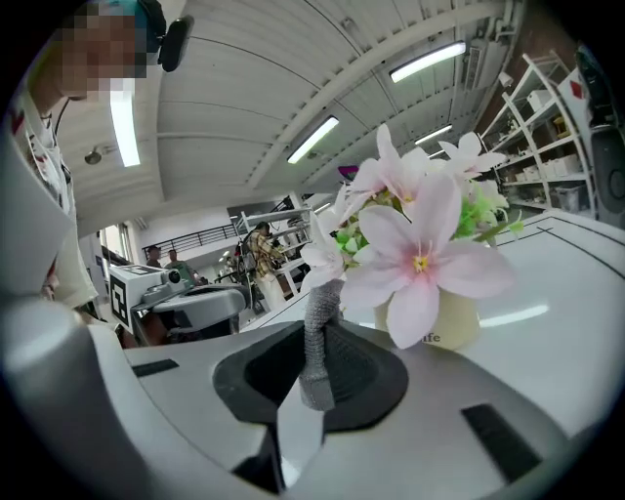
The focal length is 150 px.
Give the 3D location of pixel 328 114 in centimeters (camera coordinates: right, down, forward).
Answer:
(24.0, -240.8, 210.7)

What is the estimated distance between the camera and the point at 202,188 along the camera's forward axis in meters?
2.679

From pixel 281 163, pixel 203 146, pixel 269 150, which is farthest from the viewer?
pixel 281 163

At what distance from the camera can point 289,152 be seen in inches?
114.24

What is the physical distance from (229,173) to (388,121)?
379.2 centimetres

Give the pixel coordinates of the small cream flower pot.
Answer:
(450, 318)

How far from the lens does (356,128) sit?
8.965ft

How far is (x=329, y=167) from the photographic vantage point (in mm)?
4036

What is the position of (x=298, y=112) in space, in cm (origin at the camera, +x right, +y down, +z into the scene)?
(-26.9, -216.1, 184.6)

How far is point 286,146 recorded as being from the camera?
247.9 cm

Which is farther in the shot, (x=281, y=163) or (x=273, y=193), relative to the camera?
(x=273, y=193)

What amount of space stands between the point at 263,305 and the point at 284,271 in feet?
4.233

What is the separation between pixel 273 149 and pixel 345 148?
2094 millimetres

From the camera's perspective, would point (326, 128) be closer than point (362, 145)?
Yes

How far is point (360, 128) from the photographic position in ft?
9.068

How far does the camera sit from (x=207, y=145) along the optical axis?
67.15 inches

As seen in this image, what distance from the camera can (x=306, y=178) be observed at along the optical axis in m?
4.539

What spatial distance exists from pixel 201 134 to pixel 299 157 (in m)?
1.723
